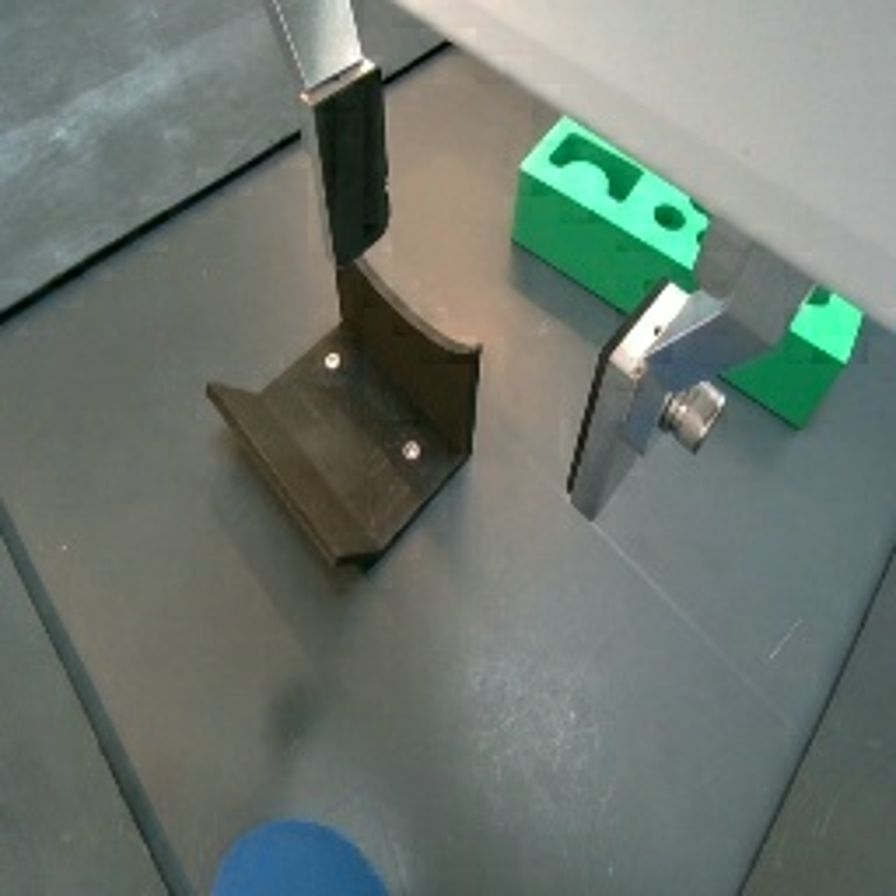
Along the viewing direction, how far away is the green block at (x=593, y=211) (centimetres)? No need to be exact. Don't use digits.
thirty-eight centimetres

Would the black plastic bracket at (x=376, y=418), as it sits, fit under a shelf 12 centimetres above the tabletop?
yes

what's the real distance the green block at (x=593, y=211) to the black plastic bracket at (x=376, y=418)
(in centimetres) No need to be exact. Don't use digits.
eighteen centimetres

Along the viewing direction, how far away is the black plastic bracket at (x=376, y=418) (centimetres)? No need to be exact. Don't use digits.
thirty-five centimetres

